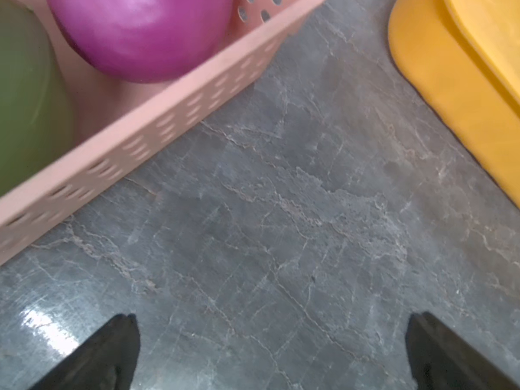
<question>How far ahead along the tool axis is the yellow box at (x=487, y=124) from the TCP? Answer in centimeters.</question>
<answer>11.5 cm</answer>
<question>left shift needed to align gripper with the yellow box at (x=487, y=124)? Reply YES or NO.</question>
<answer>NO</answer>
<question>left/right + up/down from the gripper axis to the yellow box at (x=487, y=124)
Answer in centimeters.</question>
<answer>right: 14.0 cm / up: 2.3 cm</answer>
